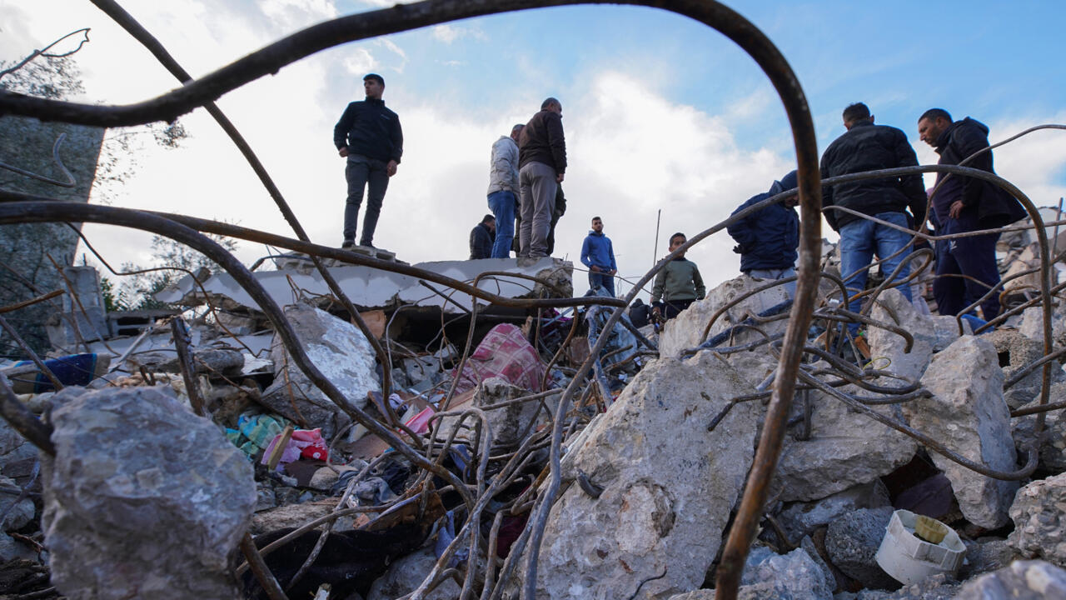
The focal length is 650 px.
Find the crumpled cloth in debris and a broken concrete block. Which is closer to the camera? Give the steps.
Crumpled cloth in debris: at (502, 361), depth ≈ 473.6 cm
Broken concrete block: at (650, 485), depth ≈ 203.8 cm
Compare the depths: 203.8 < 473.6
Answer: broken concrete block
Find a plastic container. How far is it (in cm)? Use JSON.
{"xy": [918, 550], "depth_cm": 198.7}
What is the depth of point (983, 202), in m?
4.022
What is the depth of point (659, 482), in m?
2.043
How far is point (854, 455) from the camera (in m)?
2.257
